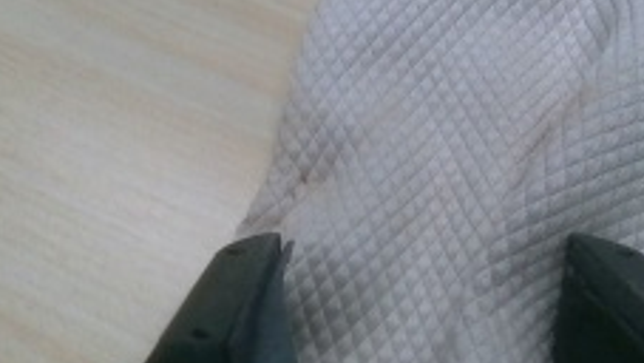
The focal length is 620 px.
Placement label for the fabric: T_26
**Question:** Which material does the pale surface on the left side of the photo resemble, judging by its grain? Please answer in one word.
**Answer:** Wood

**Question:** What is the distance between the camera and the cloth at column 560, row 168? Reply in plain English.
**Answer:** Seen from the camera, the cloth at column 560, row 168 lies at a depth of 93 mm.

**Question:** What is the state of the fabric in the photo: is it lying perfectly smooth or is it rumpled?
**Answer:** The fabric is rumpled, with visible creases and folds.

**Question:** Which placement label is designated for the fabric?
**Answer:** The placement label designated for the fabric is T_26.

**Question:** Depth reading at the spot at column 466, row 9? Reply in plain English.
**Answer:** The spot at column 466, row 9 has a depth from the camera of 125 mm.

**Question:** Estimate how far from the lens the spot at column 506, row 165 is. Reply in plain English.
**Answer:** The photo places the spot at column 506, row 165 at a depth of 101 mm.

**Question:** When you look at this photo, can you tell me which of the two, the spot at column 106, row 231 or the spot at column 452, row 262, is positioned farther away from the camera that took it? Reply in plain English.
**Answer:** Of the spot at column 106, row 231 and the spot at column 452, row 262, the more remote from the camera is the spot at column 106, row 231.

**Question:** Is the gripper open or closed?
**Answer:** The gripper is open.

